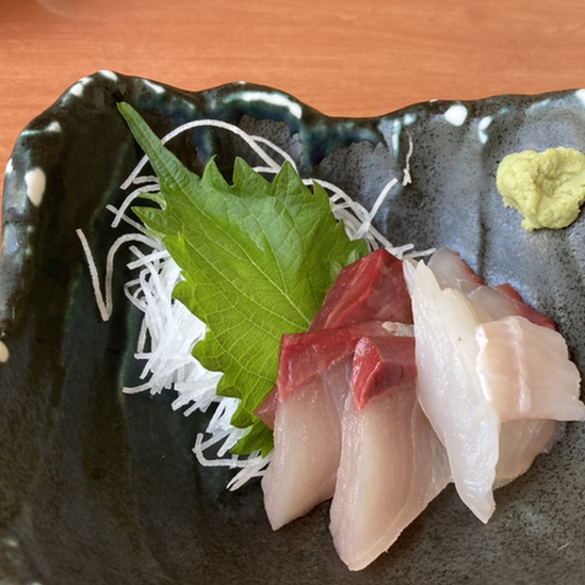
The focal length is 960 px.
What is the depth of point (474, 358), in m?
0.208
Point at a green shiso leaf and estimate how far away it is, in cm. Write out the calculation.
Position in the image: (243, 263)
Endpoints: (131, 107), (269, 449)
Apparent size = sqrt((269 - 131)**2 + (449 - 107)**2) = 369 px
Real size ~ 8.7 cm
Depth = focal length * real size / apparent size = 960 * 8.7 / 369 = 22.6 cm
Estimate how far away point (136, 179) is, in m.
0.238
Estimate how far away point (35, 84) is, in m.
0.306
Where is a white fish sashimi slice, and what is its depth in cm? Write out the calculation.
Position in the image: (454, 388)
Endpoints: (424, 264), (486, 520)
Apparent size = sqrt((486 - 424)**2 + (520 - 264)**2) = 263 px
Real size ~ 5.7 cm
Depth = focal length * real size / apparent size = 960 * 5.7 / 263 = 20.8 cm
